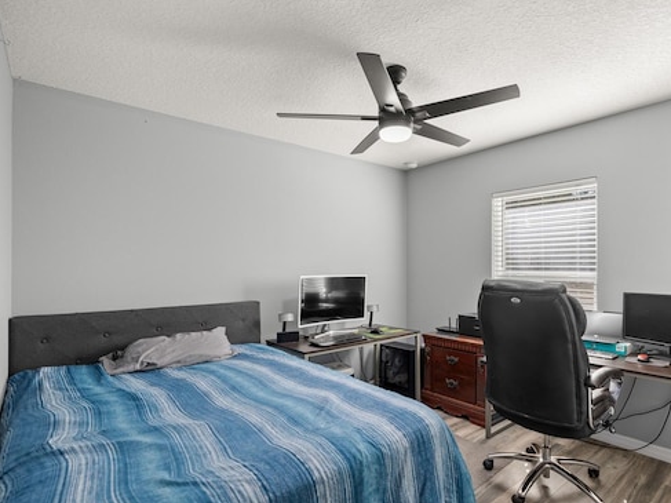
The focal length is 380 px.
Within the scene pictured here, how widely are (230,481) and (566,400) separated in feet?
5.54

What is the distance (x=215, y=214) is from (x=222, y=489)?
259 cm

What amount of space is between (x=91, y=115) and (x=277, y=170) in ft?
4.77

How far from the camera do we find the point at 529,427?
2.03m

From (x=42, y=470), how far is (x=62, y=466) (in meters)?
0.05

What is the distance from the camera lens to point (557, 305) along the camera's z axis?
1.85 metres

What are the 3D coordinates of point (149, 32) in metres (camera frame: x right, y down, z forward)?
(-0.95, -1.14, 2.12)

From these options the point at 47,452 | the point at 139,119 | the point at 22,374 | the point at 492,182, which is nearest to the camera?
the point at 47,452

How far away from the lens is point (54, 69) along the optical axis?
2.55 metres

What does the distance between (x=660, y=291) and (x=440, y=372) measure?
191 cm

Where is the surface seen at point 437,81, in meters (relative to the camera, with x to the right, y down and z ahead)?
(0.68, -1.11, 2.47)

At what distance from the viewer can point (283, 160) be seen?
149 inches

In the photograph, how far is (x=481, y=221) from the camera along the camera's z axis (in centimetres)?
386

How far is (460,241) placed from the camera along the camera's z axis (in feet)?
13.3

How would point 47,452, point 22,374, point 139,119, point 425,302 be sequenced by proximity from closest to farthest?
point 47,452, point 22,374, point 139,119, point 425,302

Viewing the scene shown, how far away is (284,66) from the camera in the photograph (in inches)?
93.7

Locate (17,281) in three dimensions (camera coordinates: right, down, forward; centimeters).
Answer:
(-202, 20, 265)

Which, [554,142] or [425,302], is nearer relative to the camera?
[554,142]

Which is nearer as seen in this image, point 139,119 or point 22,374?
point 22,374

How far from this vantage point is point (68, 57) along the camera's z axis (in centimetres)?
240

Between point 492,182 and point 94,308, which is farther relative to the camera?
point 492,182

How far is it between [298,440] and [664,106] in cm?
330

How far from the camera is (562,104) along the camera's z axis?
2.70 meters
